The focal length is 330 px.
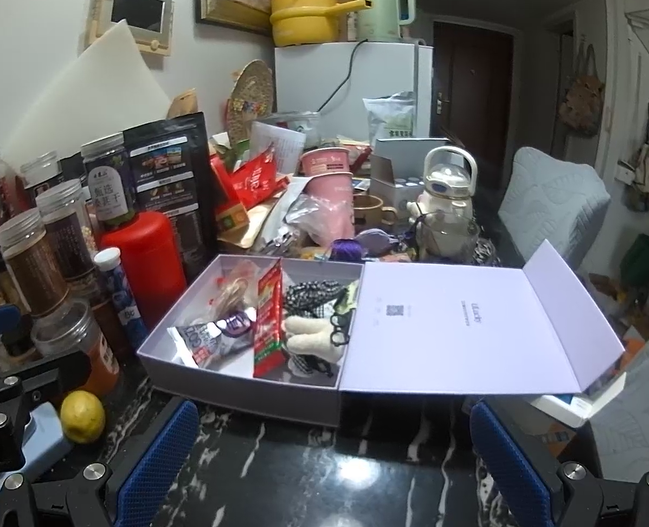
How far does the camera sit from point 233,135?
687mm

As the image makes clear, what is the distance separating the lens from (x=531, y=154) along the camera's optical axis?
726mm

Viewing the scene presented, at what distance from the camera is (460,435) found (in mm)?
277

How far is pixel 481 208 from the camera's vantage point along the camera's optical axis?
84.0 centimetres

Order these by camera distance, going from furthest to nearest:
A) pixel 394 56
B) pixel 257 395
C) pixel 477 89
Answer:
pixel 477 89 → pixel 394 56 → pixel 257 395

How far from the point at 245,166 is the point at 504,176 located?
3691 mm

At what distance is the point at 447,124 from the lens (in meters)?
3.488

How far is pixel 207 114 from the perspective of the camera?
82.0 cm

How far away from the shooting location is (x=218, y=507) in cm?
22.0

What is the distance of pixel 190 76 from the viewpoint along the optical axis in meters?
0.706

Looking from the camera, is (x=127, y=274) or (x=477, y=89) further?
(x=477, y=89)

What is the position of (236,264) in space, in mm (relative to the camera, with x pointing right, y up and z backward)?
(-134, 1, -497)

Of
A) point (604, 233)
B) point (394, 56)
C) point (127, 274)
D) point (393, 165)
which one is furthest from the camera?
point (604, 233)

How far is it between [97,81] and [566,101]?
2.445m

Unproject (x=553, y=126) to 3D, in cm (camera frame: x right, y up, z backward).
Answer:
(206.5, 133.3, -235.1)

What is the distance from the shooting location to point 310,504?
0.742ft

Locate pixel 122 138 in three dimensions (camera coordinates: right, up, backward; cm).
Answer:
(-24.8, 16.1, -33.9)

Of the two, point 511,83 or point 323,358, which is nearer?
point 323,358

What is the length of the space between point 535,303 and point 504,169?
148.73 inches

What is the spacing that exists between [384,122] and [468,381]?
59.0cm

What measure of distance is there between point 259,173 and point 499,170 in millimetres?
3748

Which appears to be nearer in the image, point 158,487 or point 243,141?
point 158,487

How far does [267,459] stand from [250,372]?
11.2cm
